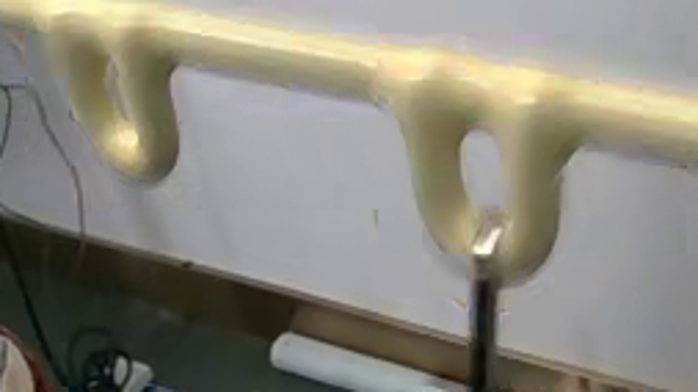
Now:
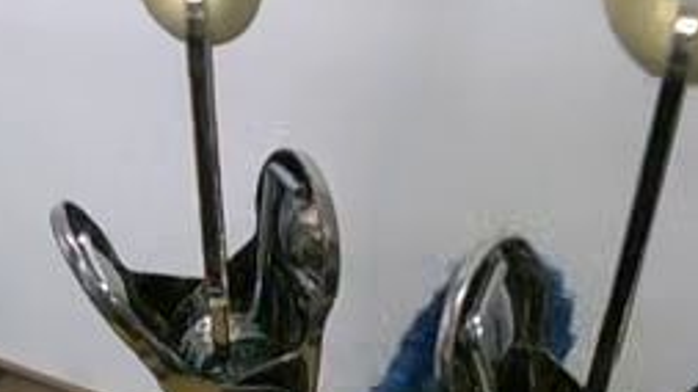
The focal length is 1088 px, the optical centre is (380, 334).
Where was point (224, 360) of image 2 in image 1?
moved
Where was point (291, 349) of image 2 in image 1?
moved
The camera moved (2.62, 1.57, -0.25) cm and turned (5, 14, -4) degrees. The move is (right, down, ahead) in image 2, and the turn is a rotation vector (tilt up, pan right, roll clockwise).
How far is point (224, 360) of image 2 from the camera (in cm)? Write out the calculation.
Same point in image 1: it moved, so can't triangulate
Estimated depth ≈ 11.8 cm
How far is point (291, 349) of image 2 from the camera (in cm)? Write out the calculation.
Same point in image 1: it moved, so can't triangulate
Estimated depth ≈ 12.1 cm
